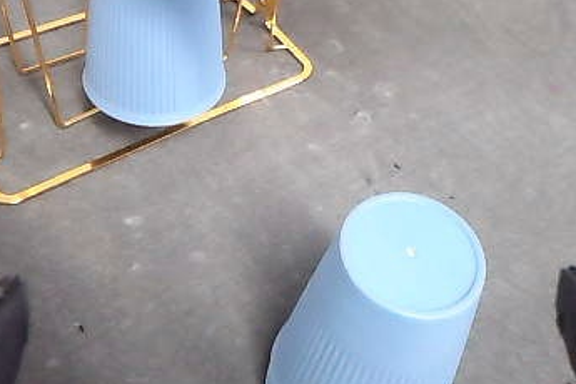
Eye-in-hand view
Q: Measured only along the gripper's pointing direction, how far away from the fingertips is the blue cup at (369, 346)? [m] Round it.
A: Approx. 0.13 metres.
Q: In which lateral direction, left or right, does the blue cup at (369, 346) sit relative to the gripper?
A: Going by the photo, right.
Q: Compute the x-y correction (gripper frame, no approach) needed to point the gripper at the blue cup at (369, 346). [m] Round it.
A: The gripper should go 0.03 metres right and 0.11 metres down.
